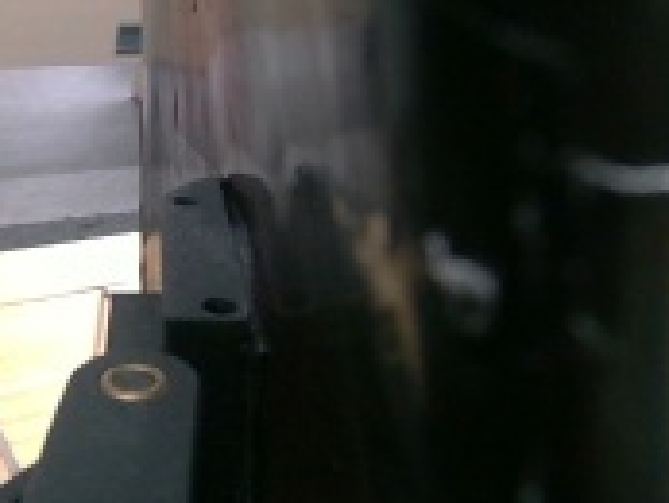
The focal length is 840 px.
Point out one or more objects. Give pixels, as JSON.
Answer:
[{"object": "magazine", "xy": [427, 179]}]

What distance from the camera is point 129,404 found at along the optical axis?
7.1 centimetres

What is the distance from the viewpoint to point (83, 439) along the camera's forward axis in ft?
0.217

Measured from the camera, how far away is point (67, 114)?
212.6 cm

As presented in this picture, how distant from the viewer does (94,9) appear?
1562mm

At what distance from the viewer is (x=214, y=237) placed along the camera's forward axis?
0.101 m

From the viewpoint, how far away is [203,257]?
0.318ft
